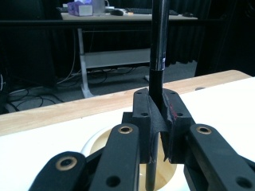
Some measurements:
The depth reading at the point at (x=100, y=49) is 65.7 inches.
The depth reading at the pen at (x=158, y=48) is 3.6 inches.
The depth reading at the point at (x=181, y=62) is 99.8 inches.
